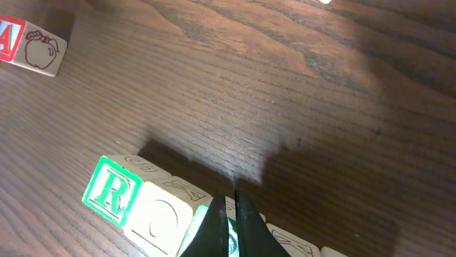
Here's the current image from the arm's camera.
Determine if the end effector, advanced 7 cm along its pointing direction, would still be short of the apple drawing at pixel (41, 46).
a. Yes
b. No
a
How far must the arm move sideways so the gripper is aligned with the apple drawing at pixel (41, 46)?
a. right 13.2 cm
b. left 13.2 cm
b
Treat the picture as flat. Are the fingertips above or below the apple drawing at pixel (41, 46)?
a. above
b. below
b
